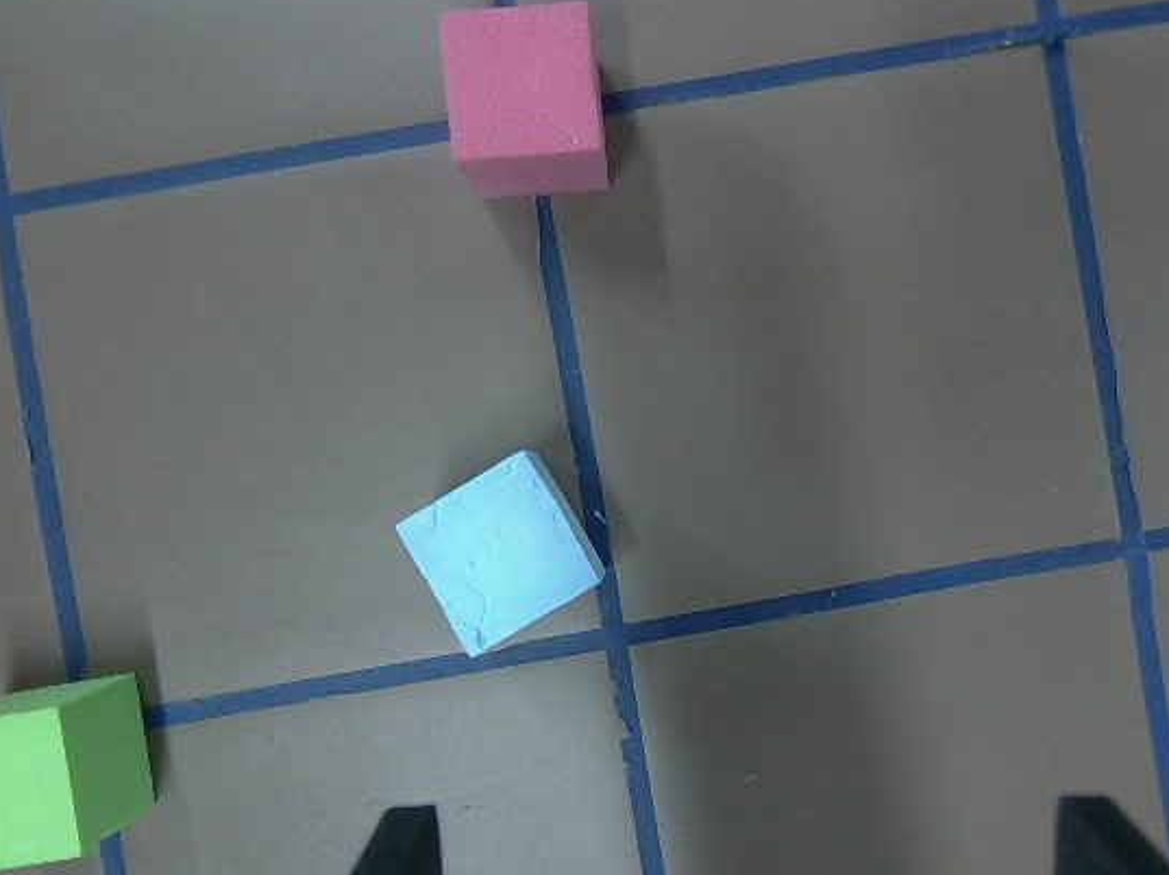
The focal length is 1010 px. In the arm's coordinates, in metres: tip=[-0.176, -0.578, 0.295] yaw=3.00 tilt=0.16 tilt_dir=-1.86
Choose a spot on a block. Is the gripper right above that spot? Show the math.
Block: at (499, 549)
Where the gripper would land: (682, 617)
Offset right in the picture ≈ -0.074 m
Offset up in the picture ≈ 0.035 m
Picture right, in the arm's axes = (cos(yaw), sin(yaw)) = (cos(3.00), sin(3.00)) = (-0.990, 0.141)
Picture up, in the arm's axes = (-sin(yaw), cos(yaw)) = (-0.141, -0.990)
Move = offset right × picture right + offset up × picture up = -0.074 × (-0.990, 0.141) + 0.035 × (-0.141, -0.990) = (0.068, -0.045) m
New position = tip + move = (-0.176, -0.578) + (0.068, -0.045) = (-0.108, -0.623) m
Distance to move = √(0.068² + (-0.045)²) = 0.082 m
Lined up (within 0.02 m)? 0.082 ≥ 0.02, so no
